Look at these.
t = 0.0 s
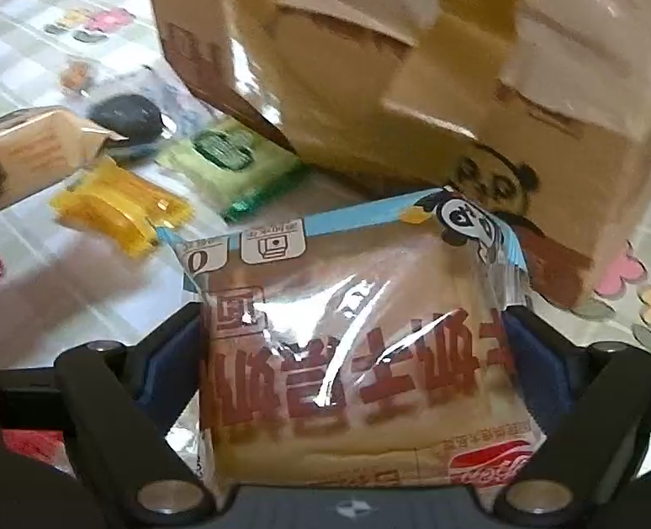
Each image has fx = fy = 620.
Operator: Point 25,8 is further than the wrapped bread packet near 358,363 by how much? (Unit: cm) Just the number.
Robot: 37.2
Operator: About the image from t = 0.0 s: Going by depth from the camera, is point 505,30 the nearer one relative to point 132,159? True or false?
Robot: True.
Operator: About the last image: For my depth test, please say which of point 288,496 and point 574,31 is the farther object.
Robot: point 574,31
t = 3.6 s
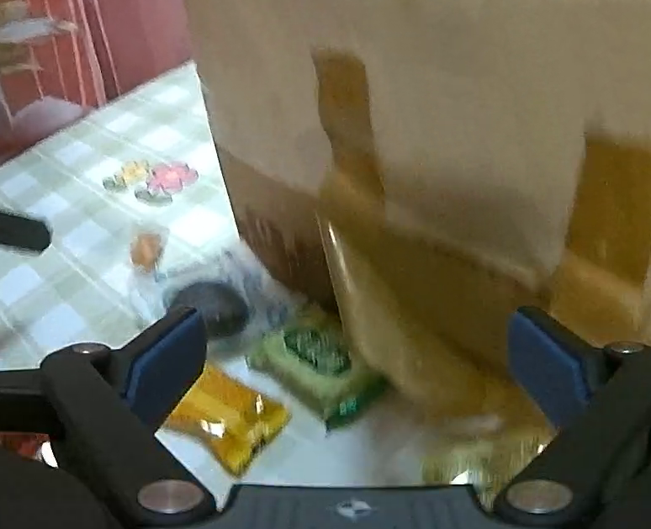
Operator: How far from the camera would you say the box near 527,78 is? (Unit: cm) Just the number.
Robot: 16.4
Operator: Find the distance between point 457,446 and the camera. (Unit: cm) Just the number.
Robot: 27.4
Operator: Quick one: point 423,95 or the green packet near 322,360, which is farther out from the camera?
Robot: green packet near 322,360
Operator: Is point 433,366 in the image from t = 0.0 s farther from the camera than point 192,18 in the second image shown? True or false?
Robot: False.
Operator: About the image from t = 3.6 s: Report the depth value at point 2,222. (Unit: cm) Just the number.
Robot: 26.9
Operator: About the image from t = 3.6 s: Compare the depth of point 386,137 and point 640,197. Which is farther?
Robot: point 386,137
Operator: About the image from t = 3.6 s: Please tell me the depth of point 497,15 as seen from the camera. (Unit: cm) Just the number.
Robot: 15.6
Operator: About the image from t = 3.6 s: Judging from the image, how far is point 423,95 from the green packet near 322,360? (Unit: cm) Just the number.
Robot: 15.1
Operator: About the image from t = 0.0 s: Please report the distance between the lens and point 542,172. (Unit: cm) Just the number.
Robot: 20.8
